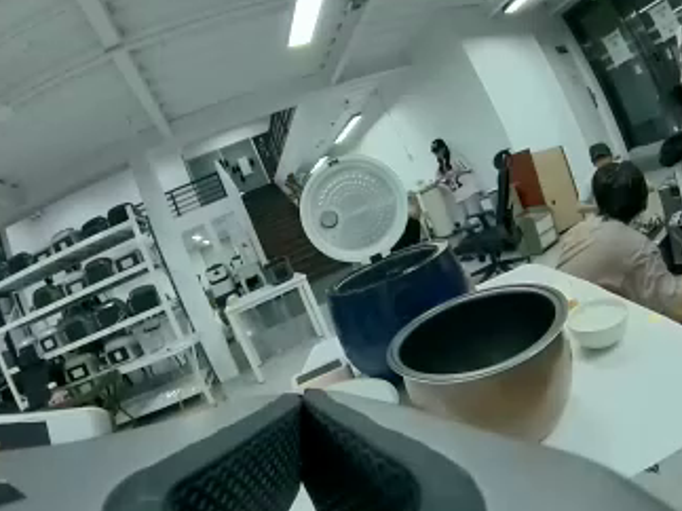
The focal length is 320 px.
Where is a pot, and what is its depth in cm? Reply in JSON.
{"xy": [387, 292], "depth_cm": 51.5}
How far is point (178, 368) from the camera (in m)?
3.04
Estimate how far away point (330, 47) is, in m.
3.21
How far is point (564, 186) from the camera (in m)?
2.88
